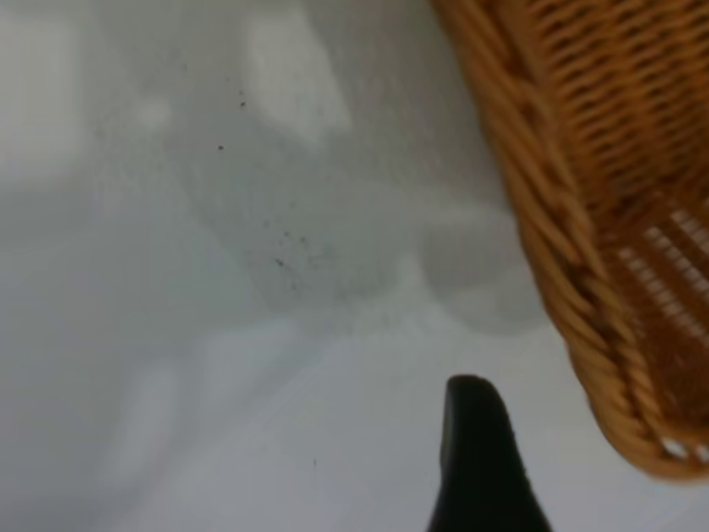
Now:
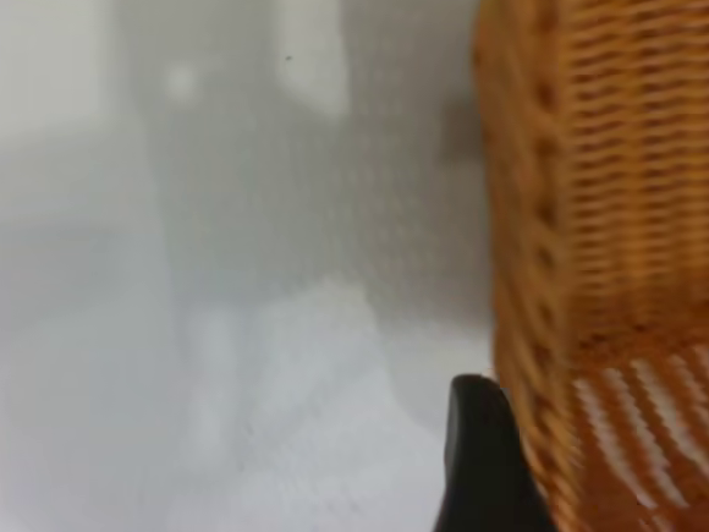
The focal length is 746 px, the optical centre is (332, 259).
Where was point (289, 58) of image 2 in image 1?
out of view
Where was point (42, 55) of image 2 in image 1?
out of view
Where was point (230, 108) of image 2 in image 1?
out of view
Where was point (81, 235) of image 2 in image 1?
out of view
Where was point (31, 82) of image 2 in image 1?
out of view
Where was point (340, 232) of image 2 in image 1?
out of view
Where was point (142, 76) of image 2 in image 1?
out of view
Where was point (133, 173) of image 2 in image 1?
out of view
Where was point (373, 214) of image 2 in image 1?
out of view
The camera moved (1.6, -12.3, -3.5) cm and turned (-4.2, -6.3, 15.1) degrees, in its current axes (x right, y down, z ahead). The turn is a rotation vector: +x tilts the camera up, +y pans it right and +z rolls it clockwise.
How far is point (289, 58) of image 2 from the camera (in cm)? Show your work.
Match in image 1: out of view, so can't triangulate
Depth by eye ~ 23.3 cm
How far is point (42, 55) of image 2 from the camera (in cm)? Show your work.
Match in image 1: out of view, so can't triangulate
Depth by eye ~ 21.8 cm
